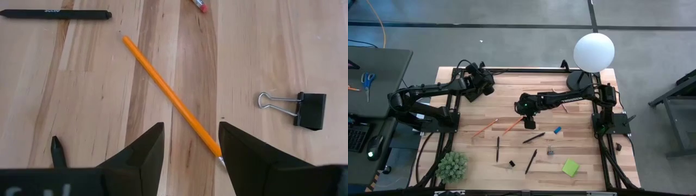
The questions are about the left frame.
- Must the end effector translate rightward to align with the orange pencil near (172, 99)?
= no
